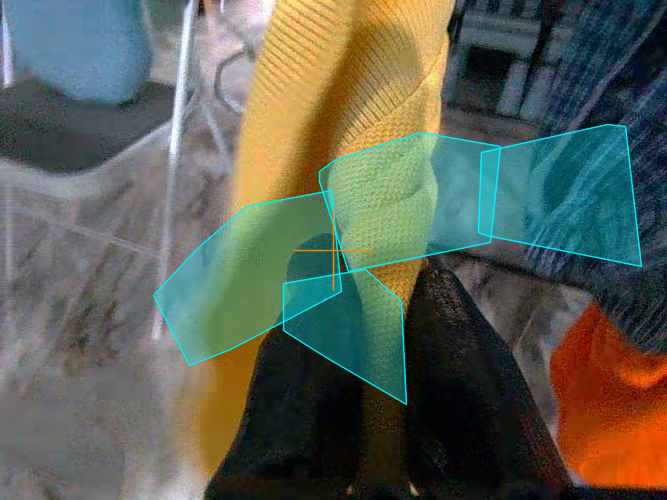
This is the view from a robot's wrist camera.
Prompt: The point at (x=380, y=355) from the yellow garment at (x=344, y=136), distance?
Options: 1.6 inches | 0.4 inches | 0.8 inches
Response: 1.6 inches

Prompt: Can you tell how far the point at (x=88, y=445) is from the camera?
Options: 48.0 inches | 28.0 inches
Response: 28.0 inches

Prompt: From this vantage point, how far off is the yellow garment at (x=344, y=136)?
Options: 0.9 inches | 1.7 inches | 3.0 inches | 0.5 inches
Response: 3.0 inches

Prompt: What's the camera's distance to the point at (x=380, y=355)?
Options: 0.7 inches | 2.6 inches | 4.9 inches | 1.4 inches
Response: 2.6 inches

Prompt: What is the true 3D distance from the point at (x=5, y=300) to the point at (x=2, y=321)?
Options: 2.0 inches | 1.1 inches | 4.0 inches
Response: 2.0 inches

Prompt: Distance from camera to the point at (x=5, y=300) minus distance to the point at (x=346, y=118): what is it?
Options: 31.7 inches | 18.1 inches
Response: 31.7 inches

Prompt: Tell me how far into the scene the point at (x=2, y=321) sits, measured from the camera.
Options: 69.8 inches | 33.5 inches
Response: 33.5 inches

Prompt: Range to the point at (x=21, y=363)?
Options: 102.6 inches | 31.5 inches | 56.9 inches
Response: 31.5 inches

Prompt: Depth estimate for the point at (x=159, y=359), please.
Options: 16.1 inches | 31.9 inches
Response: 31.9 inches

